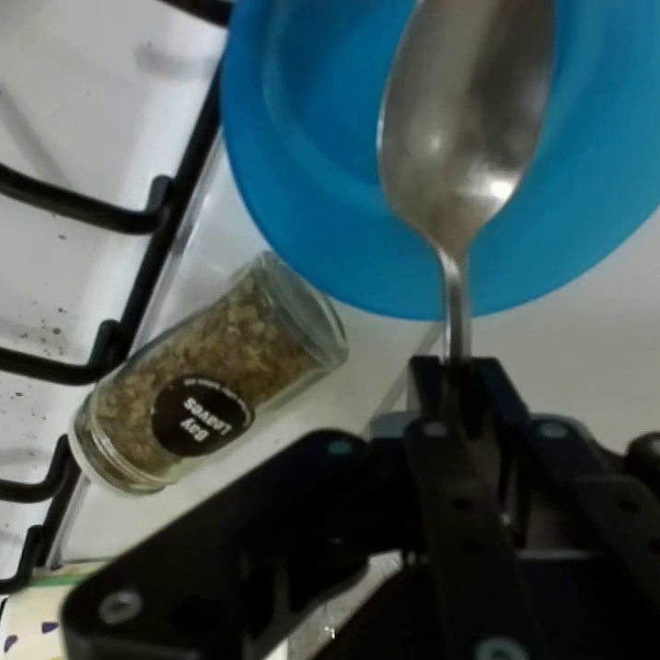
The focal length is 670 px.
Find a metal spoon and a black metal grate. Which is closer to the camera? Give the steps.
Metal spoon: at (465, 99), depth ≈ 14.9 cm
Black metal grate: at (155, 221), depth ≈ 18.6 cm
Compare the depths: 14.9 < 18.6
Closer to the camera: metal spoon
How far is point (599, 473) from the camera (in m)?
0.108
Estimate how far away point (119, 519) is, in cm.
30.3
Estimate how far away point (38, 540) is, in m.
0.293
